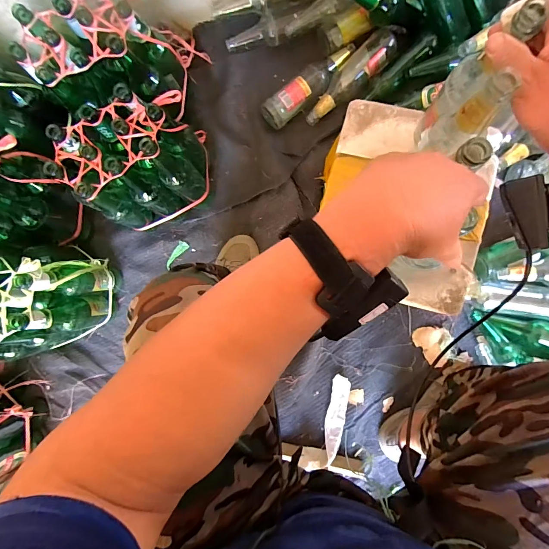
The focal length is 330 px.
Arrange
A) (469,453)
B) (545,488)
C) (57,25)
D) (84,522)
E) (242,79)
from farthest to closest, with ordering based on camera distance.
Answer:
(242,79) → (57,25) → (469,453) → (545,488) → (84,522)

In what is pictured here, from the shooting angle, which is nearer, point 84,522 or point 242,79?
point 84,522

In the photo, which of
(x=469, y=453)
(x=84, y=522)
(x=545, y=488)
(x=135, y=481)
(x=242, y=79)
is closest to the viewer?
(x=84, y=522)

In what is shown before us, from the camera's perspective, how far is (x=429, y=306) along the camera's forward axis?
0.540 metres

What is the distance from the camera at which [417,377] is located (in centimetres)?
76.0

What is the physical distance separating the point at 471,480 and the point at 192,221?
712 mm

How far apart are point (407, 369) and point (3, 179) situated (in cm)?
93.6

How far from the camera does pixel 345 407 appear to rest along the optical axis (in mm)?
758

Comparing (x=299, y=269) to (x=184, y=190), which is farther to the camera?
(x=184, y=190)

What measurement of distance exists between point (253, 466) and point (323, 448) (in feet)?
1.592

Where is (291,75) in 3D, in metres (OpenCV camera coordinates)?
(0.042, -0.495, 0.814)

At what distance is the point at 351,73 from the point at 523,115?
0.588 m

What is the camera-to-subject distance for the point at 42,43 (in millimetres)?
598

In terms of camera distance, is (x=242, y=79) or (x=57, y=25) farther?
(x=242, y=79)

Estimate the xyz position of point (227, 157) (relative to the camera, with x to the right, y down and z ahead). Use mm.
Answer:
(-117, -294, 822)

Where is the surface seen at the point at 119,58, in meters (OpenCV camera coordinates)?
(-0.287, -0.399, 0.607)

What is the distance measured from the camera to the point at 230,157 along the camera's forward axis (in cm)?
82.3

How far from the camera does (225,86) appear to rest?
0.803 meters

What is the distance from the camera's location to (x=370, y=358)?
2.519ft

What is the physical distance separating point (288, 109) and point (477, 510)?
77.7 centimetres

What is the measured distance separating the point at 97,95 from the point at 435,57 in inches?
29.33

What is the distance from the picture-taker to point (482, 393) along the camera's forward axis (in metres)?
0.416

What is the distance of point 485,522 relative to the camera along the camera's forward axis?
324 millimetres
